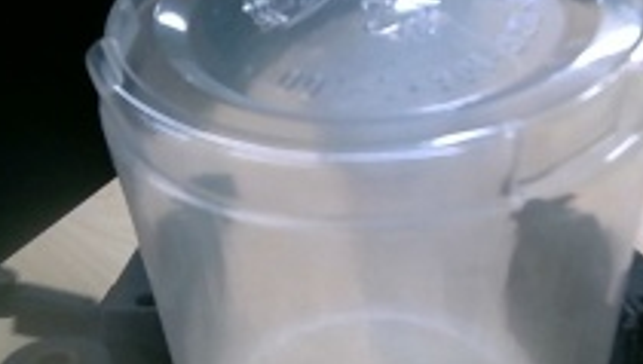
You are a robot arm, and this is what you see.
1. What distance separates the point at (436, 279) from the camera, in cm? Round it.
6 cm.
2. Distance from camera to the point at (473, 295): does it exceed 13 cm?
No.
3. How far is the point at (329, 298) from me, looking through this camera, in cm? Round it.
6 cm.
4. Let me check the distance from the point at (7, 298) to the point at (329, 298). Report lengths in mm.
233 mm.
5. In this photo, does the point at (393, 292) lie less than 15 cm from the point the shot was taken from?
Yes.
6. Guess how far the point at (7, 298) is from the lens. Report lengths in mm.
257 mm.
